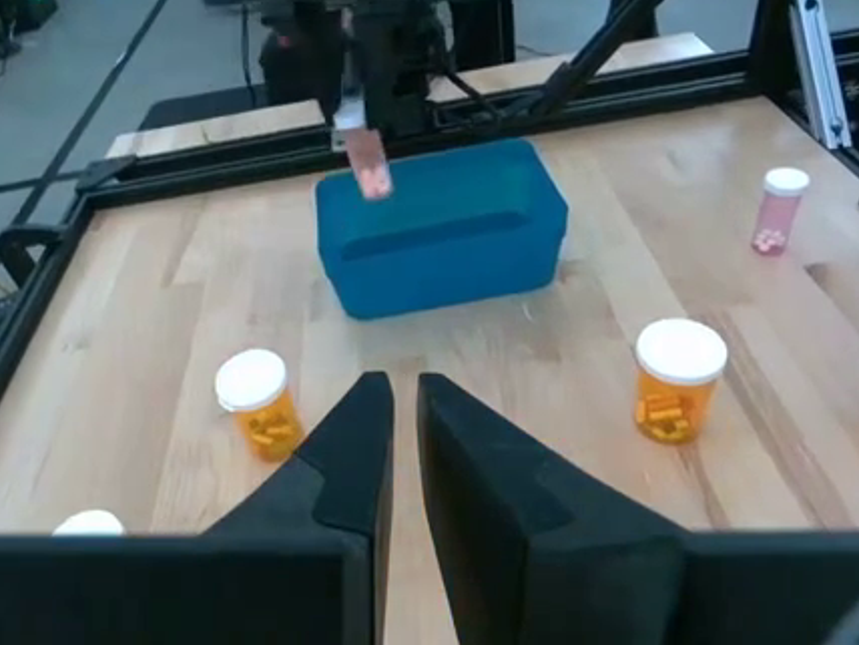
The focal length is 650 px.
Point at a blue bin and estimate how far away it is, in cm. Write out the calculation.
Position in the image: (450, 244)
Edge pixels: (319, 252), (566, 206)
Apparent span = √((566 - 319)² + (252 - 206)²) = 251 px
Actual span ≈ 18.2 cm
Depth = focal length · actual span / apparent span = 650 · 18.2 / 251 = 47.1 cm
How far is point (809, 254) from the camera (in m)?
0.478
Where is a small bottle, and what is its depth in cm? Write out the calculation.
Position in the image: (785, 177)
Edge pixels: (762, 254), (790, 170)
Apparent span = √((790 - 762)² + (254 - 170)²) = 89 px
Actual span ≈ 6.4 cm
Depth = focal length · actual span / apparent span = 650 · 6.4 / 89 = 46.7 cm
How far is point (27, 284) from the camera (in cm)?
61.5
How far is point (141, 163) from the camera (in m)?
0.753
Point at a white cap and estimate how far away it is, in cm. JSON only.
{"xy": [683, 354], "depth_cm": 35.6}
